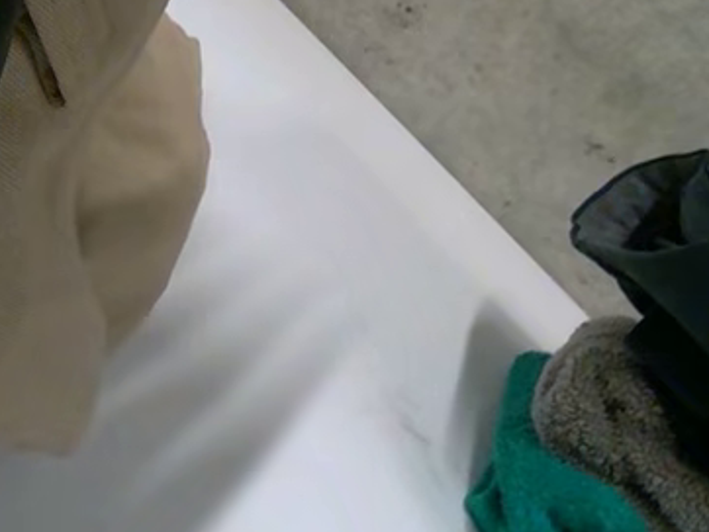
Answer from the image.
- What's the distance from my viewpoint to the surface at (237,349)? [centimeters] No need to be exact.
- Around 30 centimeters.
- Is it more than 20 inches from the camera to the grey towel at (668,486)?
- No.
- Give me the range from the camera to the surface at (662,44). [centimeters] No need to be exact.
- Around 62 centimeters.
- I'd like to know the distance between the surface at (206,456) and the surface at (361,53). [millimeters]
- Around 518 millimeters.
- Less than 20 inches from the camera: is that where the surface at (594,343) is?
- Yes.
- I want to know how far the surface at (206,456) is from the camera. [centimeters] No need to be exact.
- Around 25 centimeters.
